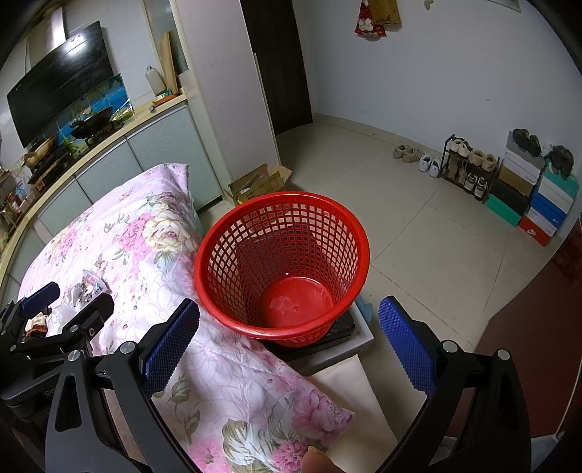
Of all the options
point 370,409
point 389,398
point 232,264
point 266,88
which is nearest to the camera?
point 370,409

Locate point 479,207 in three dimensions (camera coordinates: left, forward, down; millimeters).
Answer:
(-1239, 1047, -207)

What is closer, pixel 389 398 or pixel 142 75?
pixel 389 398

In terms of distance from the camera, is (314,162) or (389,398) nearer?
(389,398)

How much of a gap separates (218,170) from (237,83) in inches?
20.40

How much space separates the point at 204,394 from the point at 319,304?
0.887ft

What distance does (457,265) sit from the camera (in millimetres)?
852

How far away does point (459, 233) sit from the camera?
96.7 centimetres

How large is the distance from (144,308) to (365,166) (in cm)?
158.3

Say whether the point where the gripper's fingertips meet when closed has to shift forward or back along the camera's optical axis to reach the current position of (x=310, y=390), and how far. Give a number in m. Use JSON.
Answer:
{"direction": "forward", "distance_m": 0.043}

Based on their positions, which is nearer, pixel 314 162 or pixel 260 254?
pixel 260 254

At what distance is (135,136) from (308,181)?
3.626 feet

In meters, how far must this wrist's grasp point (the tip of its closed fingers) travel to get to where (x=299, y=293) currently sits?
0.281

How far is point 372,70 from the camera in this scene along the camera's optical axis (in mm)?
1347

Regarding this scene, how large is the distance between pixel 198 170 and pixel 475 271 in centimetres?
162.9

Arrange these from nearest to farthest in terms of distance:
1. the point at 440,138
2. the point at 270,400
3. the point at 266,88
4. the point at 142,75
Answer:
the point at 270,400 → the point at 142,75 → the point at 440,138 → the point at 266,88

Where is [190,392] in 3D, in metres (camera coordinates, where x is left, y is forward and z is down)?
(0.082, 0.142, 0.128)

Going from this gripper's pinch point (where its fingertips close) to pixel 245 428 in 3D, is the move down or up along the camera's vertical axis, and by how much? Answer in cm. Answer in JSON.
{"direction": "down", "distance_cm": 10.7}

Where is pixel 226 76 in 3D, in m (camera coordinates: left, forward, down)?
(0.283, 0.784, -0.733)

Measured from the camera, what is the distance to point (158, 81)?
1056 mm

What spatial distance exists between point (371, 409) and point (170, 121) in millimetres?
1355

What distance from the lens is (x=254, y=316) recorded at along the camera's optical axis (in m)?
0.371

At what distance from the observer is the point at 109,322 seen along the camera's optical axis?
196 millimetres

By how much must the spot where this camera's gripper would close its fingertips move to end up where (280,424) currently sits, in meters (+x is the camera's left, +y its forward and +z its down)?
(0.007, 0.005, 0.112)

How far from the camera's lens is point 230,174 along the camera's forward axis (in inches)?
43.91

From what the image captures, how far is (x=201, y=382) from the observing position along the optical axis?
148mm

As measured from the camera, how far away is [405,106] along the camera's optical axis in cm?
136.7
